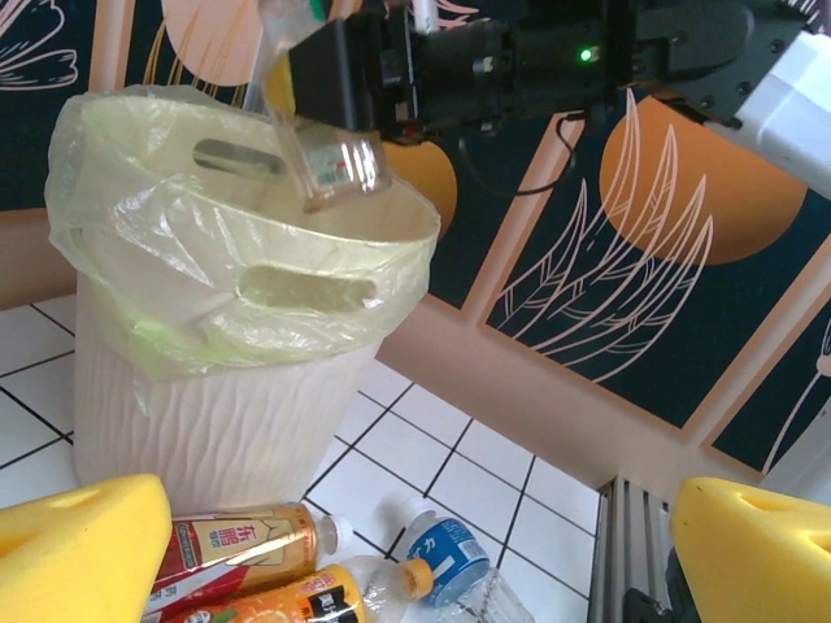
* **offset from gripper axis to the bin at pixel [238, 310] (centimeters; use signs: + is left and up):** +10.4, -5.8
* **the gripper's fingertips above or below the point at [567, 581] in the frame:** above
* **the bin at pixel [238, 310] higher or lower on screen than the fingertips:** higher
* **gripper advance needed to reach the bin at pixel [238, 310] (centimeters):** 19.9
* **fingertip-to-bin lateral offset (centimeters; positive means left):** +10.4
